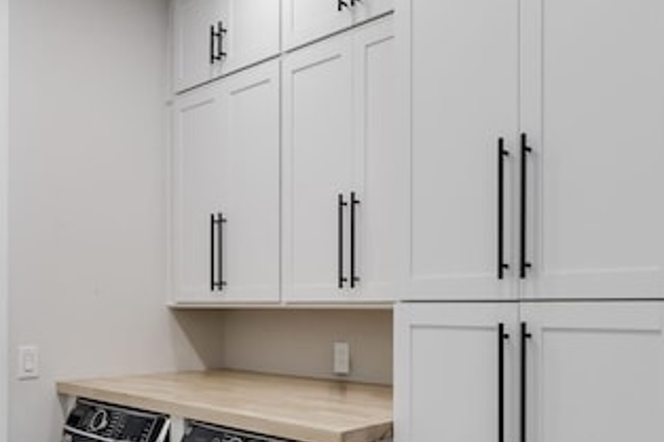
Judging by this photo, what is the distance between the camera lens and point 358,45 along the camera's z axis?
234 cm

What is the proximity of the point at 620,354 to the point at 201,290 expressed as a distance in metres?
1.94

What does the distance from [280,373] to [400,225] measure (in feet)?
4.66

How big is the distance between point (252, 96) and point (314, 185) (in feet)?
1.63

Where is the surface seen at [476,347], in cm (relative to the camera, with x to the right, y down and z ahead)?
(33, 29, 154)

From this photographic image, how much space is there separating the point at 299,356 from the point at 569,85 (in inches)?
69.6

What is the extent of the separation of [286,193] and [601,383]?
1.48 metres

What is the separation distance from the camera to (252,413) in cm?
185

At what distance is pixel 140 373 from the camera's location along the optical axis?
2955mm

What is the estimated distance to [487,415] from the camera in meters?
1.50

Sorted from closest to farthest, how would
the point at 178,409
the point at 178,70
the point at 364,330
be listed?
the point at 178,409
the point at 364,330
the point at 178,70

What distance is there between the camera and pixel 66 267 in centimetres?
279

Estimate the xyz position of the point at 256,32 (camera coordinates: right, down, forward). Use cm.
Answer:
(-27, -69, 274)

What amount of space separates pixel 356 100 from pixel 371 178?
0.26 metres

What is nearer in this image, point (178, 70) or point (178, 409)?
point (178, 409)

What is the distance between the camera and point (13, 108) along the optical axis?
8.95ft

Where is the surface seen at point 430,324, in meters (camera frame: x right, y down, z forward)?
(0.24, 0.25, 1.64)

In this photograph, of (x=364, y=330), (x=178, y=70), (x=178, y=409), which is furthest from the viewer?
(x=178, y=70)

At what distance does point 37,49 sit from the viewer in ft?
9.26

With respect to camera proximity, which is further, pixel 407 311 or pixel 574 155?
pixel 407 311

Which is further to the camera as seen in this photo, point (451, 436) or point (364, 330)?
point (364, 330)

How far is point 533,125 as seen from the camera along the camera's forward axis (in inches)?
58.9

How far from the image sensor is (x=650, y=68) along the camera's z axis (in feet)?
4.35
